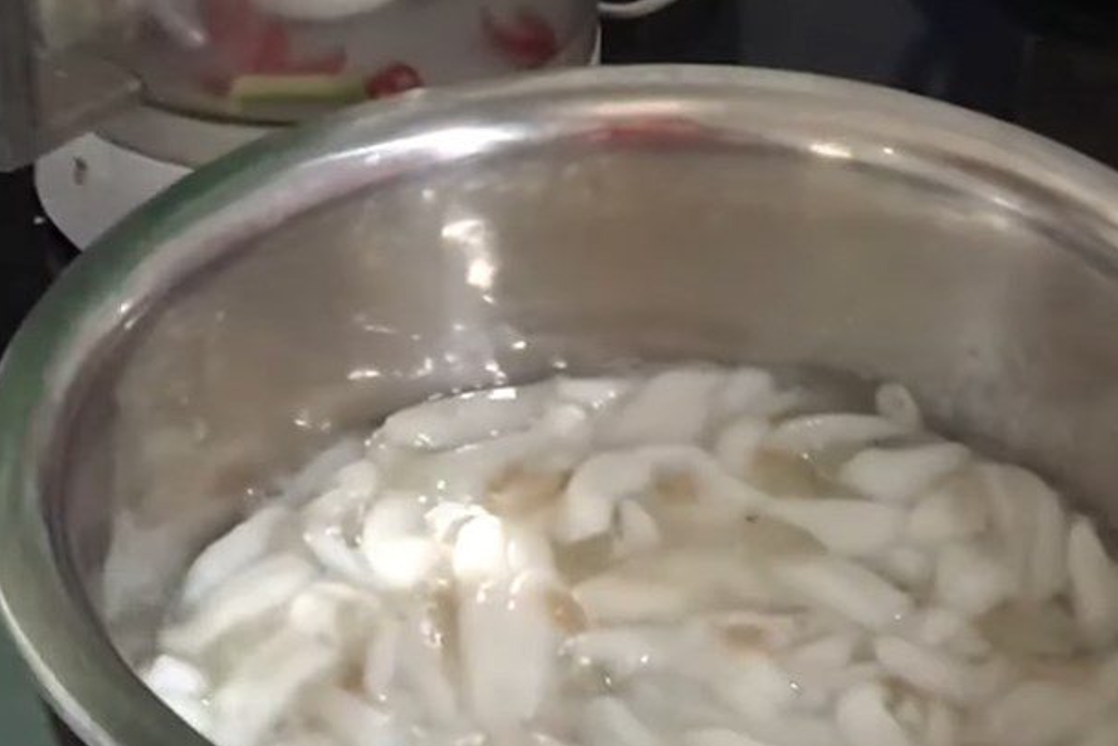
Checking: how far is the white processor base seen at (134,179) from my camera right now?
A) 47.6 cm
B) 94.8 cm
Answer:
B
